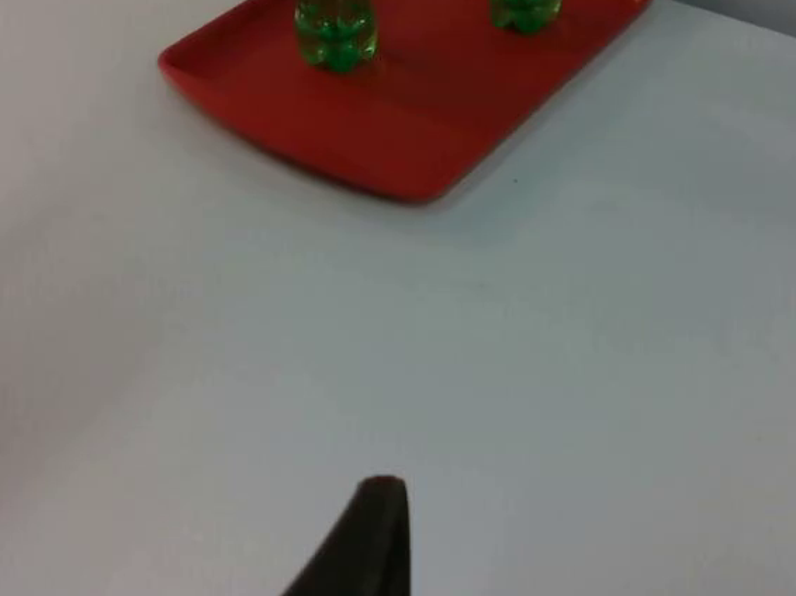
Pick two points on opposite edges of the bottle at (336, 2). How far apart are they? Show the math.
Physical span ≈ 5.3 cm
Opposite edges: (297, 5), (370, 1)
Span in pixels = √((370 - 297)² + (5 - 1)²) = 73 px
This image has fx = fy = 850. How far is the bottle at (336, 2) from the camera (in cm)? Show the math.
Depth = focal length · physical span / span in pixels = 850 · 5.3 / 73 = 61.7 cm
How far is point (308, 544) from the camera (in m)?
0.409
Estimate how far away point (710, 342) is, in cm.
49.4
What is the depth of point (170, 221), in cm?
55.3
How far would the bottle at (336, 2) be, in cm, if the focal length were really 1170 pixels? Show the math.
Depth = focal length · physical span / span in pixels = 1170 · 5.3 / 73 = 84.9 cm
